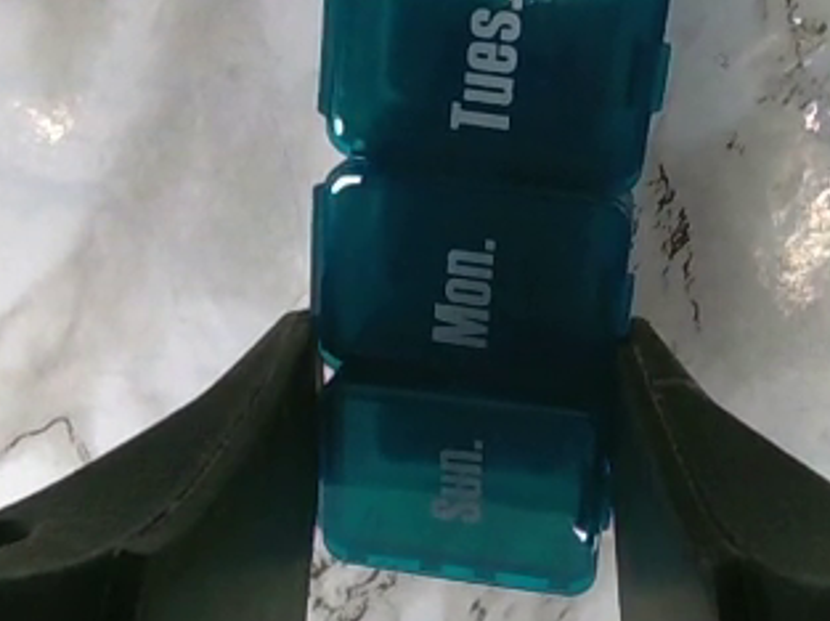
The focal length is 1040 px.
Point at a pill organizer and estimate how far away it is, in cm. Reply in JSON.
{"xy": [494, 54], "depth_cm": 12.2}
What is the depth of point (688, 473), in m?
0.090
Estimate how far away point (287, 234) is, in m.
0.156
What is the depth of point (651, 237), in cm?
14.9
